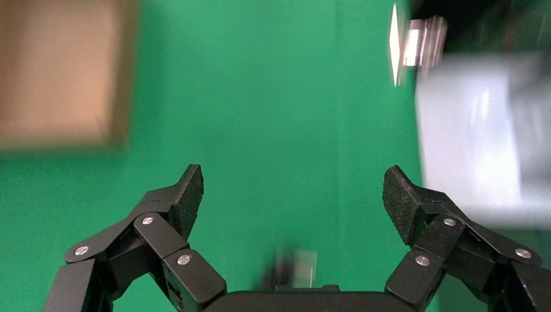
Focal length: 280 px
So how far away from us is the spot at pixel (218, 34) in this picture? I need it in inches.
~15.1 in.
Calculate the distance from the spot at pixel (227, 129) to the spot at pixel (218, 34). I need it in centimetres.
~13.7 cm.
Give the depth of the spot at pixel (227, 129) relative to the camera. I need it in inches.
~14.1 in.
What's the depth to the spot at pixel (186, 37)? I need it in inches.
~15.1 in.
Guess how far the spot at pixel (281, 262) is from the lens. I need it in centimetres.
~32.7 cm.
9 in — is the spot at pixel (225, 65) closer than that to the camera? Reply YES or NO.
NO.
